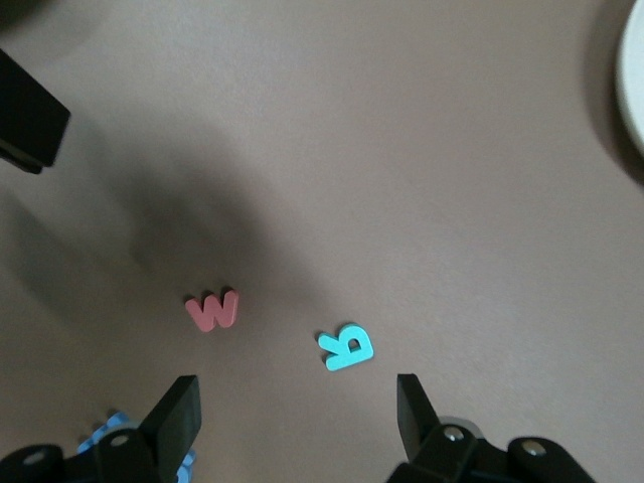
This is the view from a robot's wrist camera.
If this photo were printed on clear film and viewed from the back, would the teal letter at (345, 347) be on the right or left of the red letter at (212, 308)?
=> left
If this photo were flipped left to right, would the blue letter at (110, 422) appear to the left or right of the teal letter at (345, 347)?
=> right
A scanner reads this picture one horizontal line at a time, beginning with the top line. Which of the blue letter at (110, 422) or the red letter at (212, 308) does it reach first?
=> the red letter
When adding a border on one side to centre the blue letter at (110, 422), which side is left without a border, right or left?
=> right
